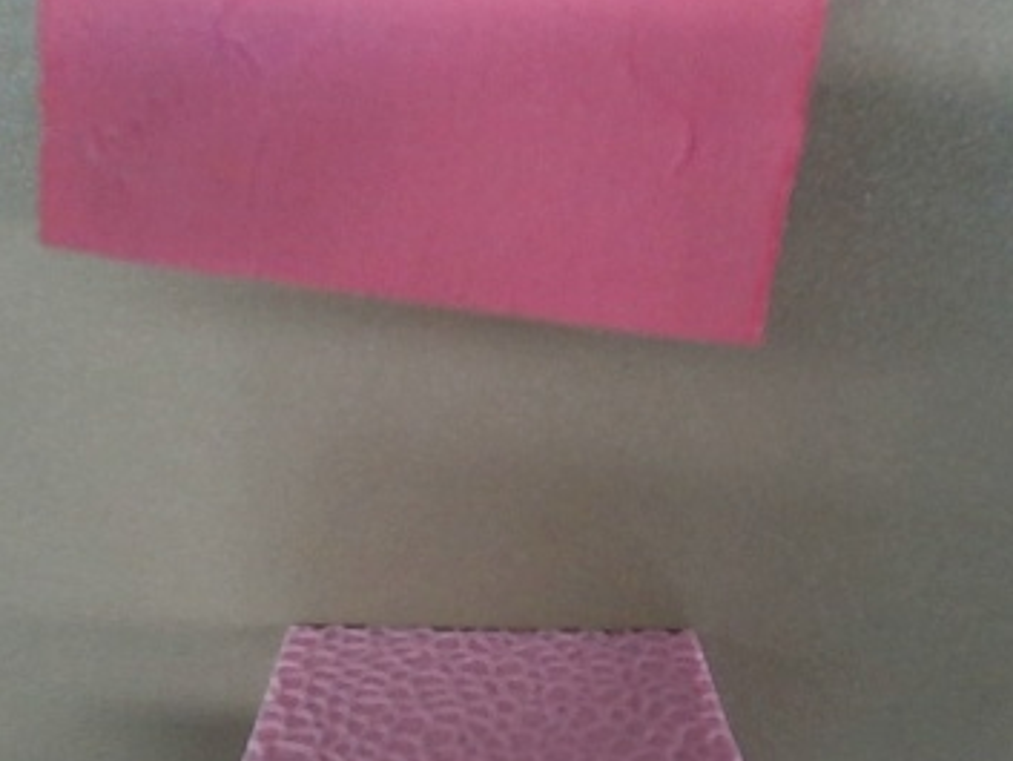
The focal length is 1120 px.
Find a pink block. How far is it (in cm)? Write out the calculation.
Pixel: (451, 41)
Endpoints: (44, 58), (816, 58)
Size in the image = 816 - 44 = 772 px
Actual size ≈ 5.9 cm
Depth = focal length · actual size / size in the image = 1120 · 5.9 / 772 = 8.6 cm
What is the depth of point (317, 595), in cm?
16.4
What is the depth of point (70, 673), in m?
0.17
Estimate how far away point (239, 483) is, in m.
0.16
